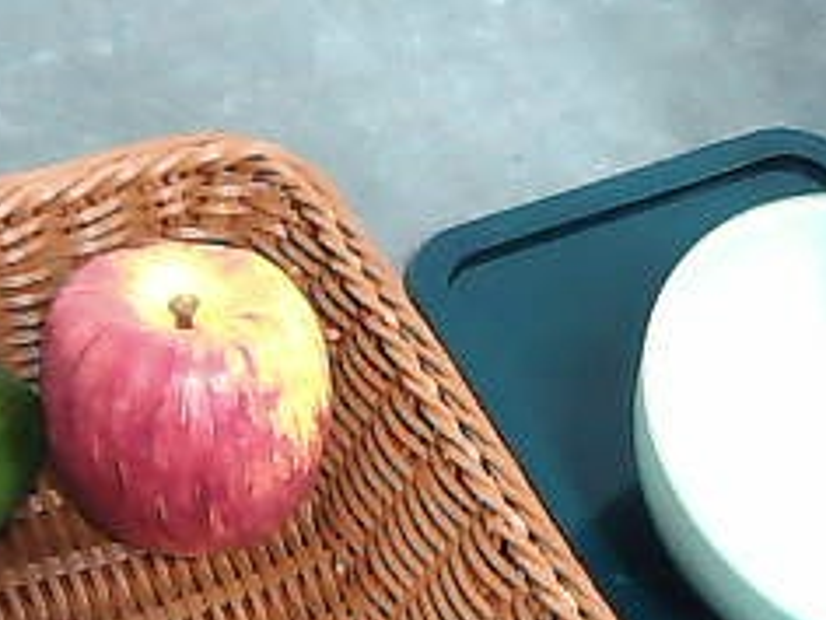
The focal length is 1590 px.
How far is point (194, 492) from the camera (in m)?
0.374
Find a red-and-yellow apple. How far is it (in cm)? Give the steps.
Pixel: (187, 362)
Endpoints: (187, 243), (187, 551)
Size in pixels = 551 - 243 = 308 px
Actual size ≈ 7.6 cm
Distance = focal length · actual size / size in pixels = 1590 · 7.6 / 308 = 39.2 cm
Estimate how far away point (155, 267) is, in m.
0.384
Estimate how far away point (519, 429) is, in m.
0.463
